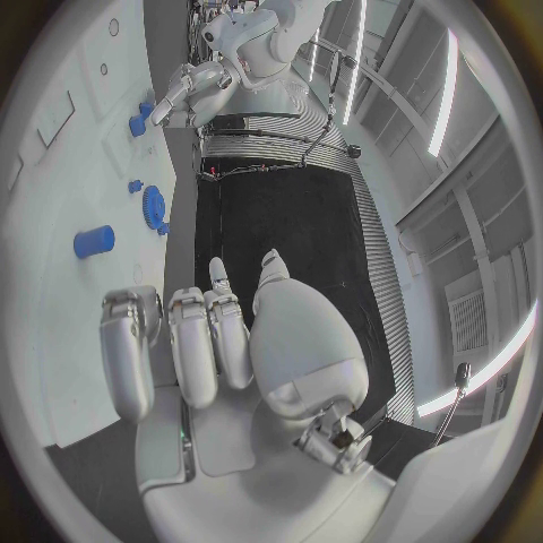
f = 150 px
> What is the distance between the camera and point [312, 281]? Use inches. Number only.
42.4
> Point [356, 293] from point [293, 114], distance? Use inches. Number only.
44.8
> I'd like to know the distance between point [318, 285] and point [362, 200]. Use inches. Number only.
43.8
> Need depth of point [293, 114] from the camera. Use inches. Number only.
20.3
